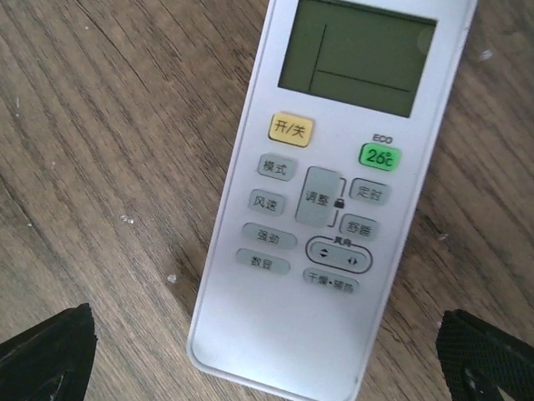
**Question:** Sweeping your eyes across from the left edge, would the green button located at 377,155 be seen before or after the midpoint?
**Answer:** after

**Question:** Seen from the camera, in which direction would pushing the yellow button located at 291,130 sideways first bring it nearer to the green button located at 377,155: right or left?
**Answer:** right

